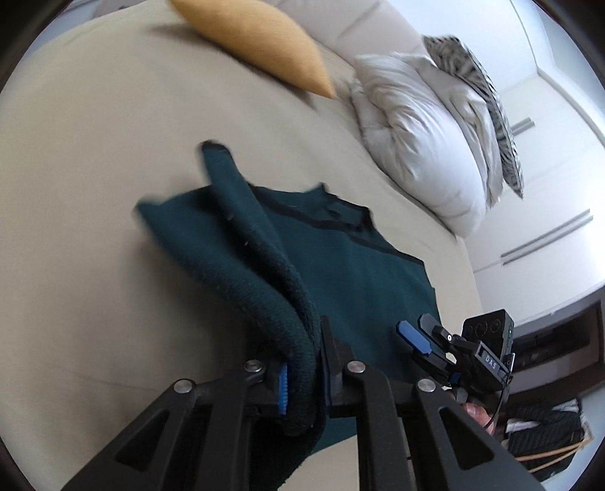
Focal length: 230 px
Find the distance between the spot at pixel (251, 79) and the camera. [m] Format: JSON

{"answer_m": 0.315}

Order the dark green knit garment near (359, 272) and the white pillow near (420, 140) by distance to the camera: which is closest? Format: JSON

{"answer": "dark green knit garment"}

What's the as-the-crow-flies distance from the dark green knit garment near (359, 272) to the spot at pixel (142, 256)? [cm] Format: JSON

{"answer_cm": 23.1}

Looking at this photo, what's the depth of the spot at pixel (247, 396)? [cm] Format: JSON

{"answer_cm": 6.4}

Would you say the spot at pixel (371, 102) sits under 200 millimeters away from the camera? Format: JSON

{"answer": false}

